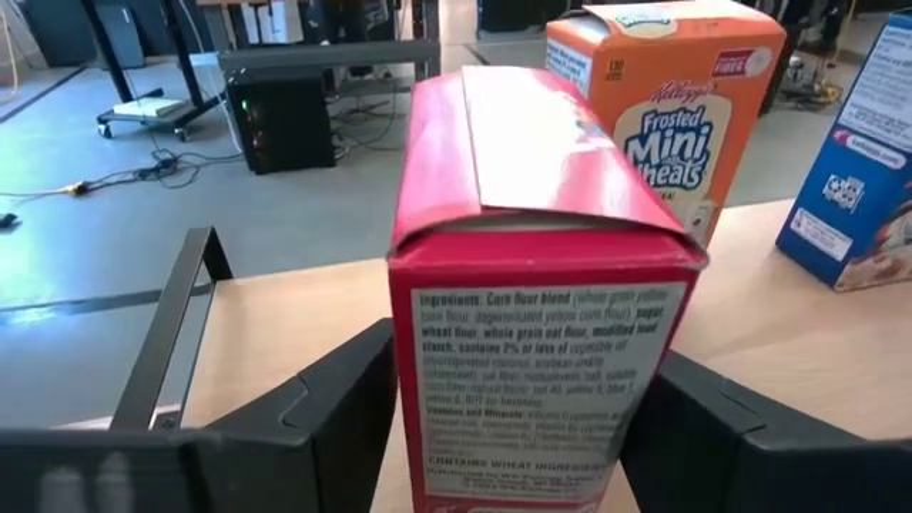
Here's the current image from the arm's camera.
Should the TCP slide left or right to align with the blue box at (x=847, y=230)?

My answer: right.

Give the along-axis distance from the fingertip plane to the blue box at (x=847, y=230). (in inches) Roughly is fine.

That'd be 4 inches.

